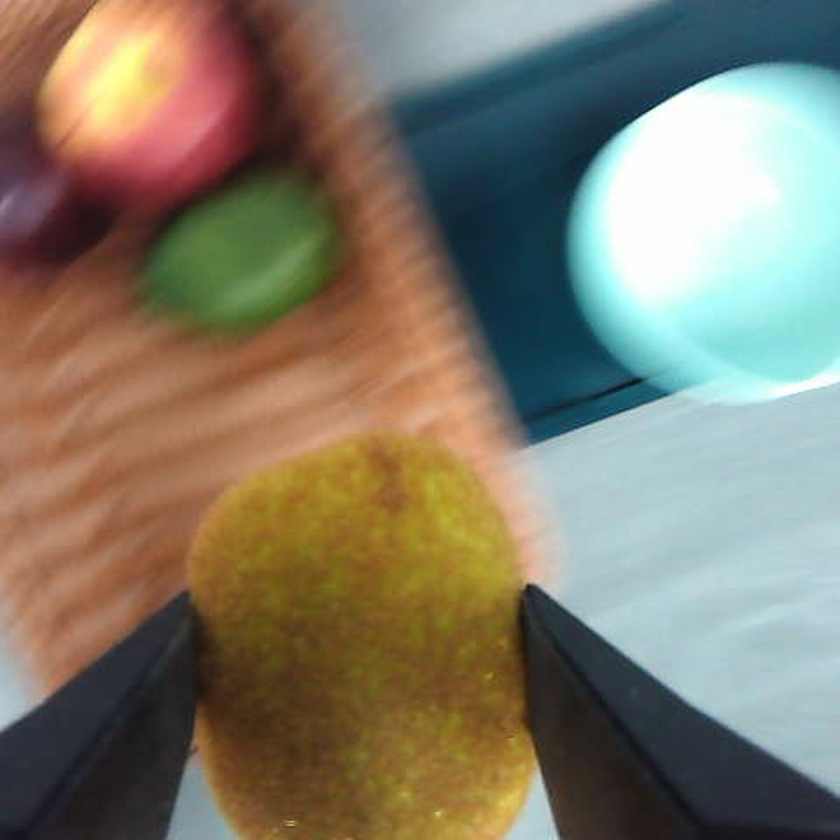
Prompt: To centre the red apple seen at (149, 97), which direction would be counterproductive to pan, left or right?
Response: right

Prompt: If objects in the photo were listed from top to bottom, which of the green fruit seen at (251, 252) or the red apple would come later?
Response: the green fruit

